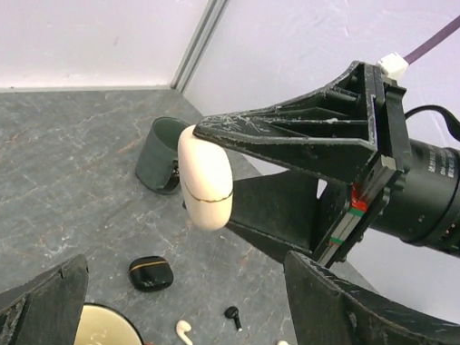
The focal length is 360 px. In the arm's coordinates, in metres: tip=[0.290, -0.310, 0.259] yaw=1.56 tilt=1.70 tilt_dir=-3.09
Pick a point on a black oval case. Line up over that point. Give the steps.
Black oval case: at (151, 272)
Going straight down, the gripper lands: below the picture
Error right in the picture ≈ 0.048 m
Error up in the picture ≈ 0.175 m
Picture right, in the arm's axes = (cos(yaw), sin(yaw)) = (cos(1.56), sin(1.56)) = (0.011, 1.000)
Picture up, in the arm's axes = (-sin(yaw), cos(yaw)) = (-1.000, 0.011)
Move = error right × picture right + error up × picture up = 0.048 × (0.011, 1.000) + 0.175 × (-1.000, 0.011) = (-0.174, 0.050) m
Goal = tip + move = (0.290, -0.310) + (-0.174, 0.050) = (0.116, -0.260) m
Distance to move = √((-0.174)² + 0.050²) = 0.181 m
Lined up before the move (within 0.02 m)? 0.181 ≥ 0.02, so no
